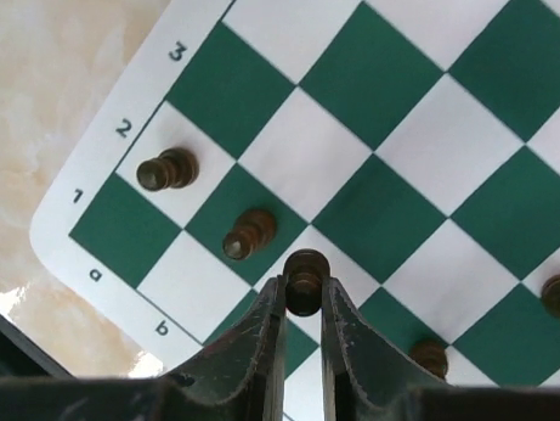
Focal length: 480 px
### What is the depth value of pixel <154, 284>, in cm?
~20.8 cm

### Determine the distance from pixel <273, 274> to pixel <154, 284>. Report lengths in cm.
~5.3 cm

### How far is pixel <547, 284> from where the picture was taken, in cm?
~16.9 cm

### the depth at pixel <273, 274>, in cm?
~19.4 cm

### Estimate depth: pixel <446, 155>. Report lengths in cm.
~16.7 cm

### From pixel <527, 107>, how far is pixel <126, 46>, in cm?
~14.9 cm

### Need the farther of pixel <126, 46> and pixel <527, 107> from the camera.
pixel <126, 46>

